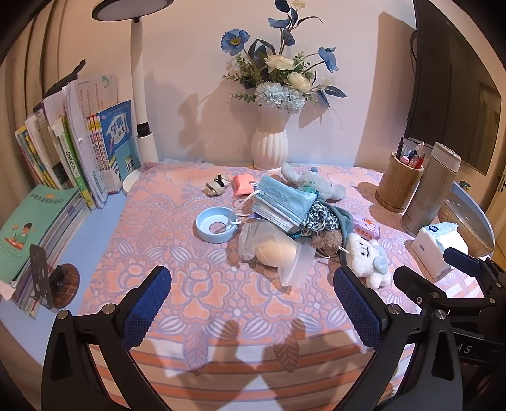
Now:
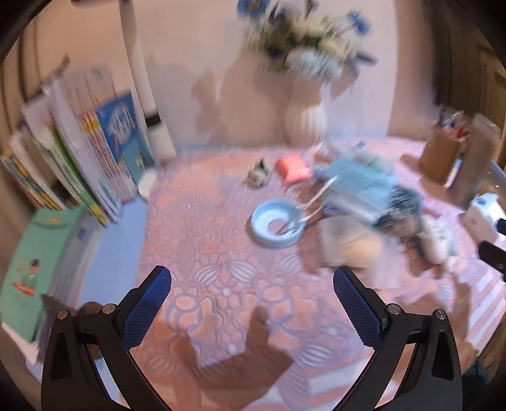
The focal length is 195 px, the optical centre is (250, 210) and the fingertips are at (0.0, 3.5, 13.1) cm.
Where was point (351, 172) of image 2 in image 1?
[275, 186]
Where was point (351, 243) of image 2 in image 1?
[264, 244]
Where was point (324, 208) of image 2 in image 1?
[252, 215]
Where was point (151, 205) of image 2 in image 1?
[129, 198]
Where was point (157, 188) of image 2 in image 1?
[136, 186]
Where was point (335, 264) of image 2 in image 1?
[250, 259]
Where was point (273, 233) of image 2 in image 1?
[212, 231]
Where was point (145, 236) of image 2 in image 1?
[119, 220]
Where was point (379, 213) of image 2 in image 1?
[293, 223]
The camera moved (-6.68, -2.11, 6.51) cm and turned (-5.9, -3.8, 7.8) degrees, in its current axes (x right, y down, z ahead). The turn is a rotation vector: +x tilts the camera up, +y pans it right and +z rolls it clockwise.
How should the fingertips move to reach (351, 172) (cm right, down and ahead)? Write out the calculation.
Same point in image 1: (275, 186)
Lens distortion: too large to triangulate
Depth ~ 19.0 cm
Right of the camera ~ 11.1 cm
Down from the camera ~ -4.2 cm
Offset = (right, down, depth) - fingertips = (11.1, -4.2, 19.0) - (0.0, 3.5, 13.1) = (11.1, -7.7, 5.9) cm
If I closed now, would that point be between the fingertips? no
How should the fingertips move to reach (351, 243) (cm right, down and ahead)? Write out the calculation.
Same point in image 1: (264, 244)
Lens distortion: too large to triangulate
Depth ~ 18.0 cm
Right of the camera ~ 10.5 cm
Down from the camera ~ 3.4 cm
Offset = (right, down, depth) - fingertips = (10.5, 3.4, 18.0) - (0.0, 3.5, 13.1) = (10.5, -0.1, 4.9) cm
If I closed now, would that point be between the fingertips? no
